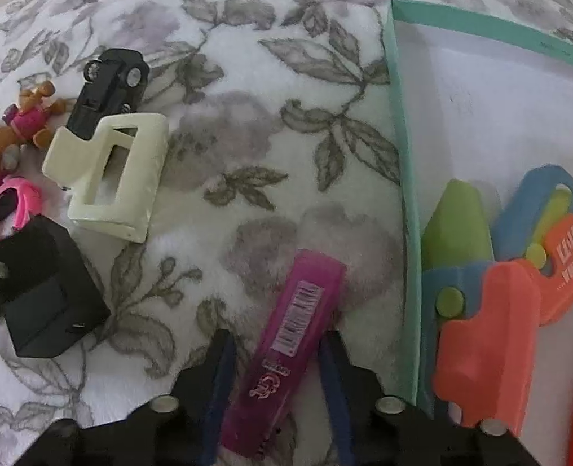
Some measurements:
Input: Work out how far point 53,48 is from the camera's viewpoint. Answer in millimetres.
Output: 214 millimetres
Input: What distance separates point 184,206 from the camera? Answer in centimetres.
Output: 15.0 centimetres
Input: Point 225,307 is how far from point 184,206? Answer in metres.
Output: 0.049 metres
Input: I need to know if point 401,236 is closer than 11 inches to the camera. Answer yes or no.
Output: yes
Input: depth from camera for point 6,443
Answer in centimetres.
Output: 11.4 centimetres
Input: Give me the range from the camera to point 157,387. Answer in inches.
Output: 4.9 inches
